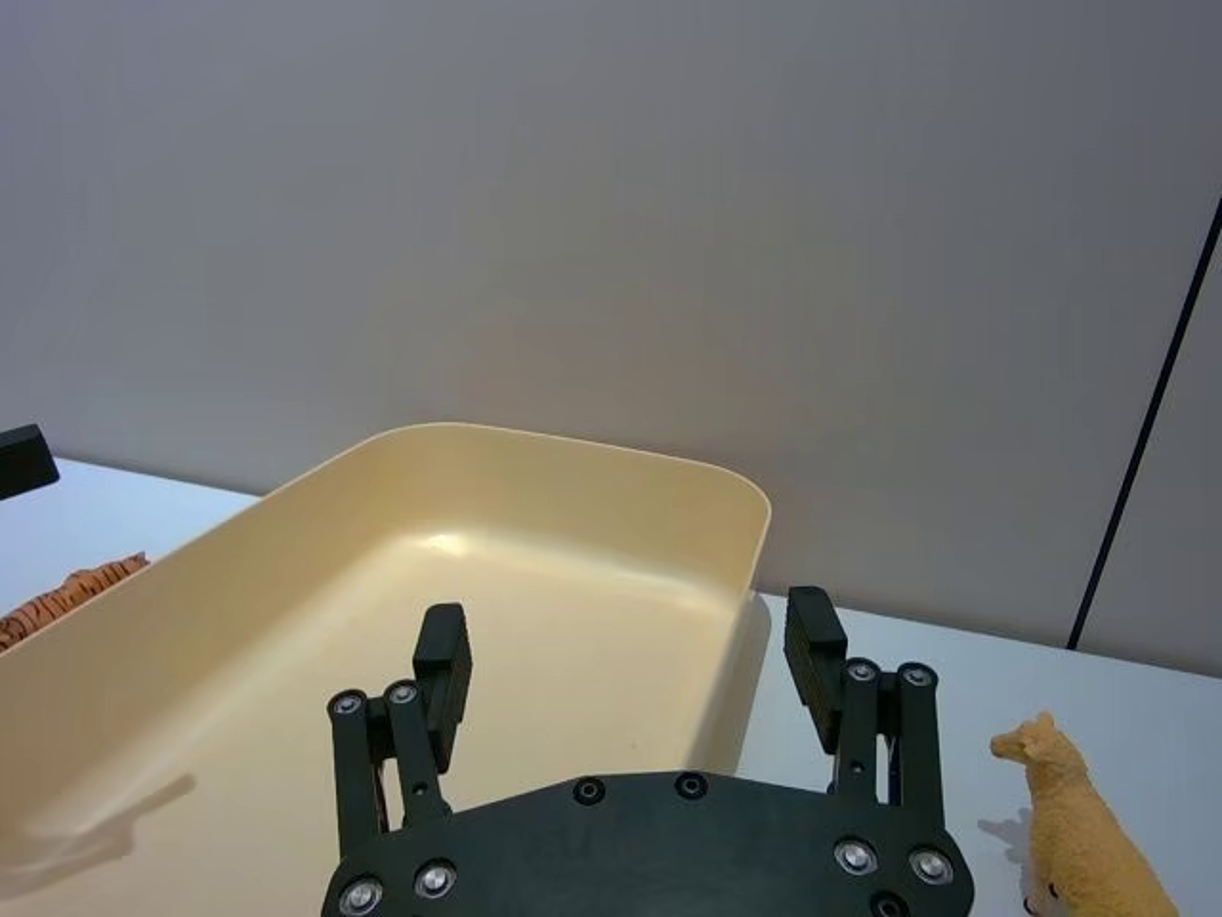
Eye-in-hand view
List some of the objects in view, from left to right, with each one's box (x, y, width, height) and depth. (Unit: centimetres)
1. beige plastic bin: [0, 424, 769, 493], 33.4 cm
2. orange striped tiger toy: [0, 552, 149, 101], 34.8 cm

